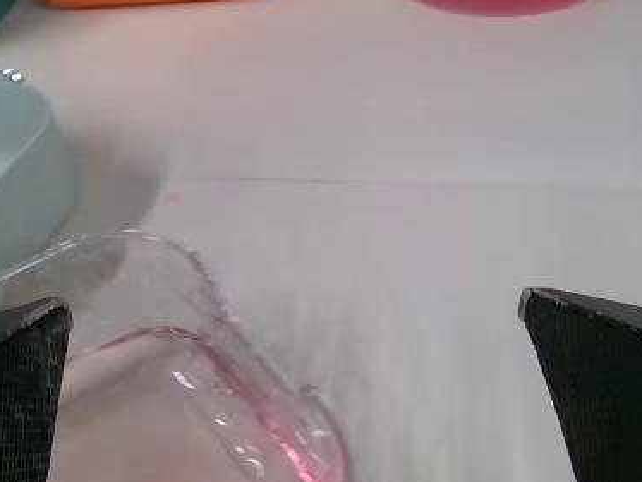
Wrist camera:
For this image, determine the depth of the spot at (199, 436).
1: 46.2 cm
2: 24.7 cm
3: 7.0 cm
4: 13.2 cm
2
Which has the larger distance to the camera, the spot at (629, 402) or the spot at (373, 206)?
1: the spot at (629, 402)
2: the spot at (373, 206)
2
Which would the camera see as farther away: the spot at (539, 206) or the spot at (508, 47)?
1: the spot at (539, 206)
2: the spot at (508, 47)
2
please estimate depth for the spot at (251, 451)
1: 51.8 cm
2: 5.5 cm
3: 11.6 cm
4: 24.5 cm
4
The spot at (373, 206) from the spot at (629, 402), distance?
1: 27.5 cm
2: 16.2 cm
1
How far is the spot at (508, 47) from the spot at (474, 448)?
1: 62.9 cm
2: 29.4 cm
2
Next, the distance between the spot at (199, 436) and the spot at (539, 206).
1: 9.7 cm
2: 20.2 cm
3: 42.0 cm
2
